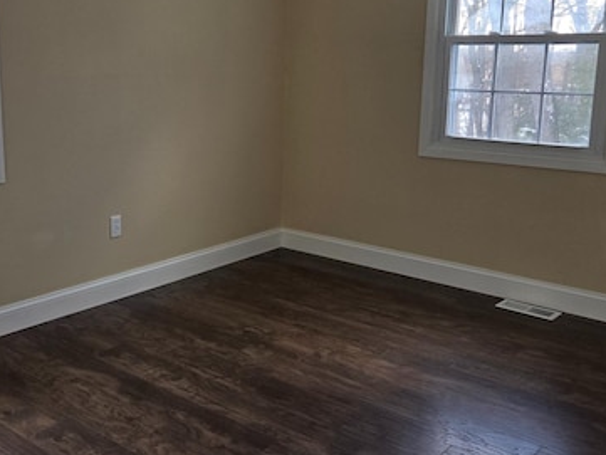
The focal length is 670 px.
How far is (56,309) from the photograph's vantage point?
3507mm

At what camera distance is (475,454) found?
99.9 inches

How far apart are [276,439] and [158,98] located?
218 centimetres

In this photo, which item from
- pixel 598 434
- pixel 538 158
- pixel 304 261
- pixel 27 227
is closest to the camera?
pixel 598 434

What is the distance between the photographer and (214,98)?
4.27 m

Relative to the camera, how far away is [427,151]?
14.1 feet

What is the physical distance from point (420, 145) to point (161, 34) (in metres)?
1.74

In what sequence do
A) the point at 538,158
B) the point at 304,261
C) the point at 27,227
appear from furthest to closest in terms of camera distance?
the point at 304,261 > the point at 538,158 > the point at 27,227

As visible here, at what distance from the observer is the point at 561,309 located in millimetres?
3977

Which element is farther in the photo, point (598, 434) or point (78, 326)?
point (78, 326)

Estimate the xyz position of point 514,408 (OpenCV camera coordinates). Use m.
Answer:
(0.84, 0.73, 2.89)

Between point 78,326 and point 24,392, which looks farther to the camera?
point 78,326

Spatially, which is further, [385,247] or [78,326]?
[385,247]

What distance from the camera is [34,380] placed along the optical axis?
2.84 metres

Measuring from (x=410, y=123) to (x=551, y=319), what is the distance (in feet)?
4.64

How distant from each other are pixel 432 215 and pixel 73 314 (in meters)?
2.28

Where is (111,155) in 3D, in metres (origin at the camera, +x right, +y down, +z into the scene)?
(-1.07, -0.40, 3.66)

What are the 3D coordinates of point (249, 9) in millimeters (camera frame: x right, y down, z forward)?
(-361, -1461, 4412)

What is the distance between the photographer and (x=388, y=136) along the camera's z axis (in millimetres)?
4436

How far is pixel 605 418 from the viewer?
112 inches

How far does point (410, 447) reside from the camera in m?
2.55

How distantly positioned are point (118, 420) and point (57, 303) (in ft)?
3.81

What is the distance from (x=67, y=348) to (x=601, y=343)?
2635 mm
